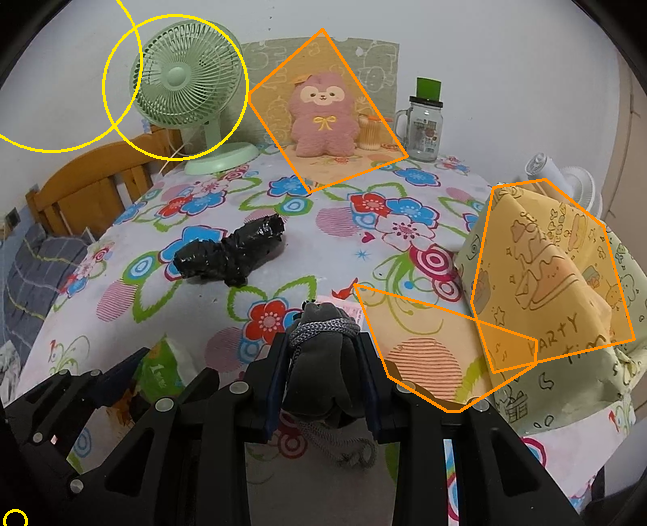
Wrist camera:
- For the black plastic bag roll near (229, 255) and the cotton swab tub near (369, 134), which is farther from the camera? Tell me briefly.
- the cotton swab tub
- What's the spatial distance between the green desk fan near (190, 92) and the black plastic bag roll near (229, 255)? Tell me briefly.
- Looks like 32.7 centimeters.
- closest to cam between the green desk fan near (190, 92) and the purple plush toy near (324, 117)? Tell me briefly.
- Should be the green desk fan.
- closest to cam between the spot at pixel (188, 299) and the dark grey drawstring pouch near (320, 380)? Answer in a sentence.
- The dark grey drawstring pouch near (320, 380) is closer to the camera.
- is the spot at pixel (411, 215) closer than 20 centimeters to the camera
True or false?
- False.
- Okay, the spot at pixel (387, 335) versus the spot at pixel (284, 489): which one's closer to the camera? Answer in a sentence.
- The closer one is the spot at pixel (284, 489).
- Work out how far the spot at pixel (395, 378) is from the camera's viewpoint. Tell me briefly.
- 8.5 centimeters from the camera.
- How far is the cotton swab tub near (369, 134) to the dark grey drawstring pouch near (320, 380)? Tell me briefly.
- 53.5 centimeters
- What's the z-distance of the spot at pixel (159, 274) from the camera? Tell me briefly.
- Estimated at 22.1 centimeters.
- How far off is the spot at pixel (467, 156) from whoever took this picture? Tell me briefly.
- Approximately 56.6 centimeters.
